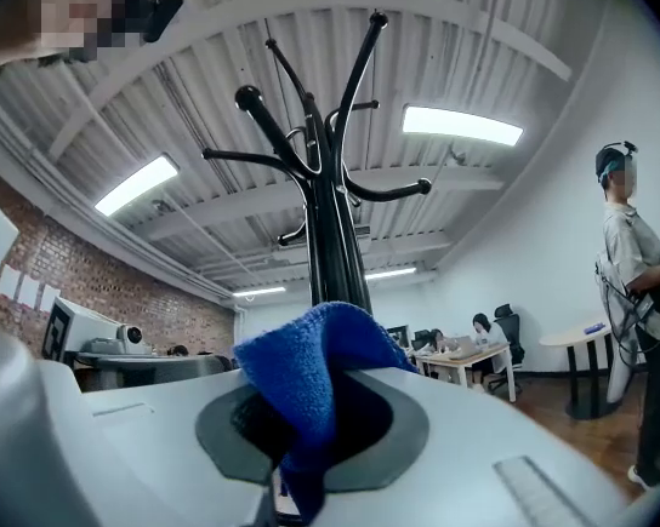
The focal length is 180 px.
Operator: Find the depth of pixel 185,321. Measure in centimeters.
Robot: 307.3 cm
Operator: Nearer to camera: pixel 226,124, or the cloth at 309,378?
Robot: the cloth at 309,378
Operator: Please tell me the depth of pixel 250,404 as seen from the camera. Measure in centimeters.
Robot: 6.6 cm
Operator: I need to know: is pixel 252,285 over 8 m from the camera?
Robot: no
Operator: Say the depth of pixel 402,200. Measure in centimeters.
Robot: 262.7 cm
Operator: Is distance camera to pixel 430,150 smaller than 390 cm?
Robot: yes
